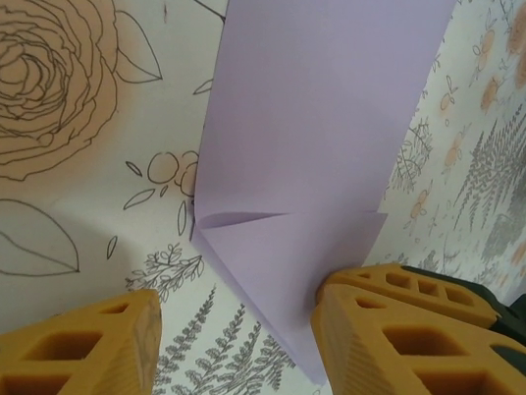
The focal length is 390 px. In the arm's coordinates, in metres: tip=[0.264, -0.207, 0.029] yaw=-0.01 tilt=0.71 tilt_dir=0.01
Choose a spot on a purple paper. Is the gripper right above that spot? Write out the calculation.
Purple paper: pixel (339, 13)
Where the gripper would land: (191, 263)
Offset right in the image ≈ 0.056 m
Offset up in the image ≈ 0.062 m
Image right, in the arm's axes = (cos(yaw), sin(yaw)) = (cos(-0.01), sin(-0.01)) = (1.000, -0.010)
Image up, in the arm's axes = (-sin(yaw), cos(yaw)) = (0.010, 1.000)
Move = offset right * image right + offset up * image up = 0.056 * (1.000, -0.010) + 0.062 * (0.010, 1.000) = (0.057, 0.061) m
New position = tip + move = (0.264, -0.207) + (0.057, 0.061) = (0.321, -0.146) m
Length of the move = sqrt(0.057^2 + 0.061^2) = 0.083 m
Lined up (within 0.02 m)? 0.083 >= 0.02, so no
